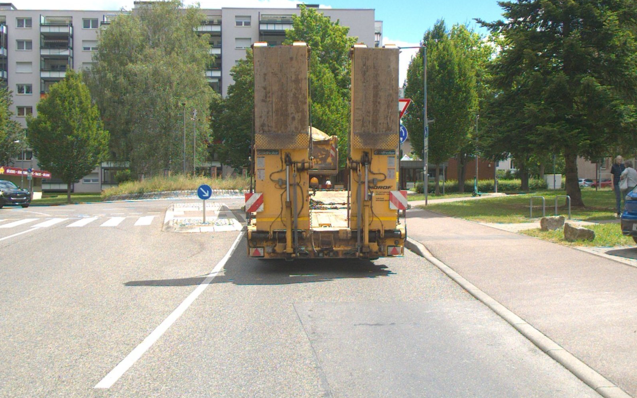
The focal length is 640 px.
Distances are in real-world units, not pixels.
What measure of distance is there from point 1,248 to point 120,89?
167ft

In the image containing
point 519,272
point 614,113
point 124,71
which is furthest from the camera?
point 124,71

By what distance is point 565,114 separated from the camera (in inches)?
886

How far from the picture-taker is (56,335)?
6.23m

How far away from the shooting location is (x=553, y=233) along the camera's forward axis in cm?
1492

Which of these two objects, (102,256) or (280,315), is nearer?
(280,315)

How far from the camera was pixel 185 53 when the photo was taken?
6654cm

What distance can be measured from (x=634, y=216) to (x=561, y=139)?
11.1 m

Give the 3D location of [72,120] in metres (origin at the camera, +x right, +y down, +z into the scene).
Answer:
(-19.87, -6.03, 51.76)

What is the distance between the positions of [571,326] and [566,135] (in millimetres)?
16873

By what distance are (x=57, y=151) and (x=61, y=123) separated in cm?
224

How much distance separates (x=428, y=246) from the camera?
511 inches

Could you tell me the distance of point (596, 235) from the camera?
13.1 meters

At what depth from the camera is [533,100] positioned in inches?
963

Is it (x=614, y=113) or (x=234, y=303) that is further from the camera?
(x=614, y=113)

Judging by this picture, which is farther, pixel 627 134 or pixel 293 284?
pixel 627 134

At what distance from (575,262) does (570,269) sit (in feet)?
2.26

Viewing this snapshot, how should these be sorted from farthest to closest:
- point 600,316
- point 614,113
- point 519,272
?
1. point 614,113
2. point 519,272
3. point 600,316

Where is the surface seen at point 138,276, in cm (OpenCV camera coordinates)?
(-279, 113, 995)

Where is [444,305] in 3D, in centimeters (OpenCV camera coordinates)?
(155, 124, 793)

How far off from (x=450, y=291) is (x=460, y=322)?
6.45 ft

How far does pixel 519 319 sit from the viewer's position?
6.93m

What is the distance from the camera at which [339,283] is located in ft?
30.7
